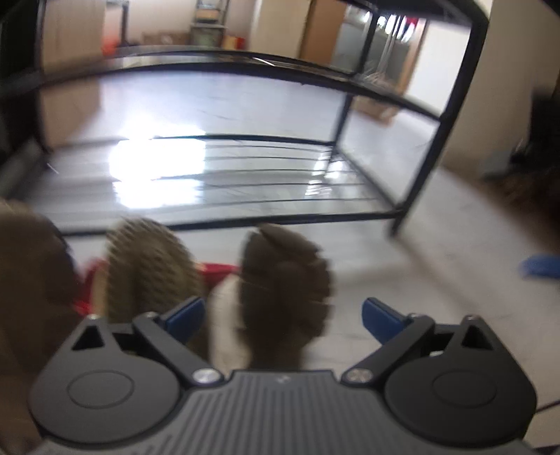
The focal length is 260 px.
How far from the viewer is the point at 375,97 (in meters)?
0.267

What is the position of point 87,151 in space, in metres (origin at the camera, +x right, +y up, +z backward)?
(-0.486, 0.223, -0.490)

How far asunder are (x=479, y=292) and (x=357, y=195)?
35.8 cm

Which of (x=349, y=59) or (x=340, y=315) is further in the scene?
(x=349, y=59)

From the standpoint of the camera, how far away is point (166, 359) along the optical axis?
6.5cm

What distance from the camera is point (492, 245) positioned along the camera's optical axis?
598 mm

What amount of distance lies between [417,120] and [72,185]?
50.80 inches

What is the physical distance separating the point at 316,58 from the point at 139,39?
1825mm

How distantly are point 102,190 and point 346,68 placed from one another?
105.64 inches

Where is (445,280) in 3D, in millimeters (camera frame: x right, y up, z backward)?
(316, -78, -426)

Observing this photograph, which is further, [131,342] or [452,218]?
[452,218]

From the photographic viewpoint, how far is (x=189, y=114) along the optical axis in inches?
30.82

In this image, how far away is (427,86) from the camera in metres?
0.890

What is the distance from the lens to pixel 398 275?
1.337ft

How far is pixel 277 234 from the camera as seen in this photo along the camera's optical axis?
0.208 meters

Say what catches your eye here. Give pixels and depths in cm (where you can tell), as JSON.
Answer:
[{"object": "black metal wire-shelf shoe rack", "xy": [418, 182]}, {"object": "glossy white marble floor", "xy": [438, 273], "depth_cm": 43.6}, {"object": "tan ridged shoe sole", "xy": [147, 270], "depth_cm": 16.6}, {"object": "dark brown lugged shoe sole", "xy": [285, 284], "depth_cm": 19.3}]

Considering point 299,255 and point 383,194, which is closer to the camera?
point 299,255

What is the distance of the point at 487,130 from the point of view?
860mm
